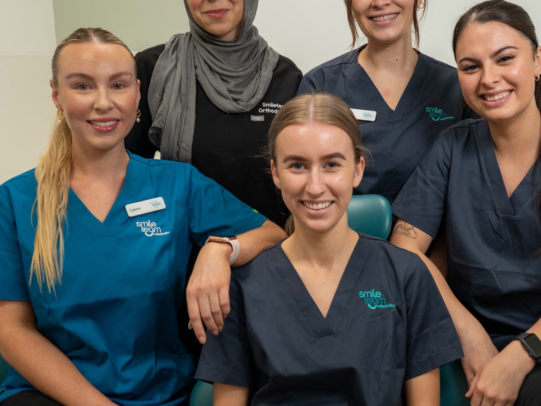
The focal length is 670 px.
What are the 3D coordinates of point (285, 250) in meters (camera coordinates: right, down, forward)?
(0.03, 0.09, 1.34)

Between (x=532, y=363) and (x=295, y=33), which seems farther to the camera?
(x=295, y=33)

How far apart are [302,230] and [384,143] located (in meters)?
0.55

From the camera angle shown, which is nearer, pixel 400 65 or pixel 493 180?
pixel 493 180

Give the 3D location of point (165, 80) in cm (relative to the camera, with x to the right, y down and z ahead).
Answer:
(-28, -33, 185)

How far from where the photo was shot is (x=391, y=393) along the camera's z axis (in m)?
1.22

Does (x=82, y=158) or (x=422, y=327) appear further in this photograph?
(x=82, y=158)

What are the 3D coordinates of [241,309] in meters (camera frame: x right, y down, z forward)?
(-0.05, 0.20, 1.30)

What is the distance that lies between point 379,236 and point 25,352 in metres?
0.81

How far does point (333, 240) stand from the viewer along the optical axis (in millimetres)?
1303

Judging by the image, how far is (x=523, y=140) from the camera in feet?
4.86

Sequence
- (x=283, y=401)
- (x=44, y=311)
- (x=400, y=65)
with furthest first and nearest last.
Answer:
1. (x=400, y=65)
2. (x=44, y=311)
3. (x=283, y=401)

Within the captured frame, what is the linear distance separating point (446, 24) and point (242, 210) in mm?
1764

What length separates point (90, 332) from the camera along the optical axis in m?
1.44

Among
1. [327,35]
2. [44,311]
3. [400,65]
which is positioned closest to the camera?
[44,311]

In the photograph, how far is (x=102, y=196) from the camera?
152 centimetres

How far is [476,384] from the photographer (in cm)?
130

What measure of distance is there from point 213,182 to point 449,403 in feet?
2.34

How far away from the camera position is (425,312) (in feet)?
4.21

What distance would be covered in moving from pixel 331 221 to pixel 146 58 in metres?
0.94

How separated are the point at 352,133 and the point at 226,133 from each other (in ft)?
1.99

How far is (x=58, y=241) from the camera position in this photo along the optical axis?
57.0 inches

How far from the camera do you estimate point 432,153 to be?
158cm
